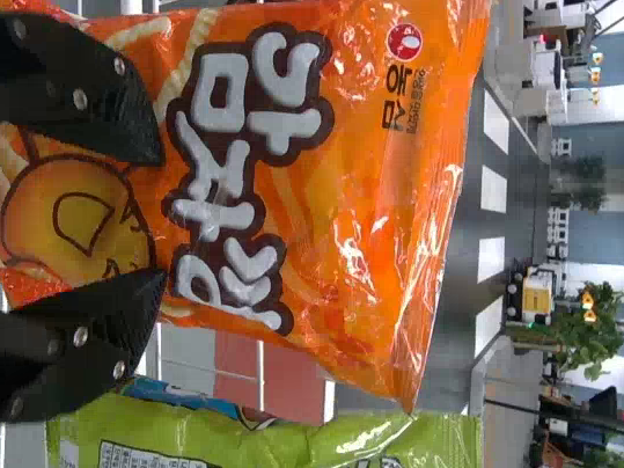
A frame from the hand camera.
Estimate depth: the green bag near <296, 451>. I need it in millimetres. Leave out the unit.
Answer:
190
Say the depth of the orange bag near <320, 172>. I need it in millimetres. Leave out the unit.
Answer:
161
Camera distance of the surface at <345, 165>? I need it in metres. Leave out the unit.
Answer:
0.160
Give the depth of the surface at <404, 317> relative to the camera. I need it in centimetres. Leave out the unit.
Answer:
16.6
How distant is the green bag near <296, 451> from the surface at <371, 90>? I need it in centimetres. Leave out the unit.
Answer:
14.6
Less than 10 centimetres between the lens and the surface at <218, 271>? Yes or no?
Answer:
no
